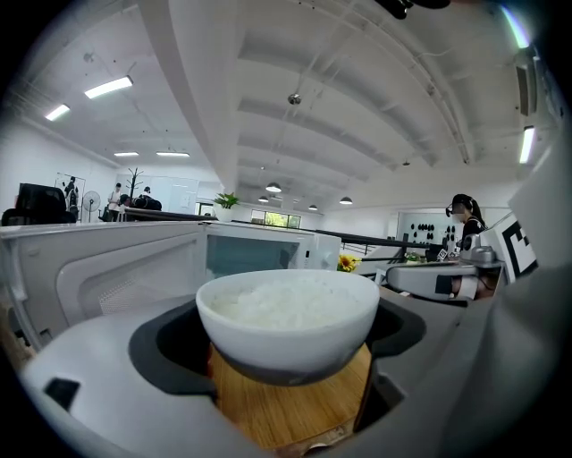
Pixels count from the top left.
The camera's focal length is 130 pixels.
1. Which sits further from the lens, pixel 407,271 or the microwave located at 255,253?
The microwave located at 255,253.
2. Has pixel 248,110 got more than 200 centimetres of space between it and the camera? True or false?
True.
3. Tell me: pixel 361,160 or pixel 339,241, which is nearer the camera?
Pixel 339,241.
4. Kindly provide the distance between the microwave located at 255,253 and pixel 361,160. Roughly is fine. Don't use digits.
Four hundred ninety-one centimetres.
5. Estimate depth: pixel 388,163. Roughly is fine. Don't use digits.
Three hundred seventy-six centimetres.
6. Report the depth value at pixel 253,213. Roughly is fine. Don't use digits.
Five hundred ninety centimetres.
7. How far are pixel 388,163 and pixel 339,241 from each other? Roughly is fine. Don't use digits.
Five hundred twenty-seven centimetres.
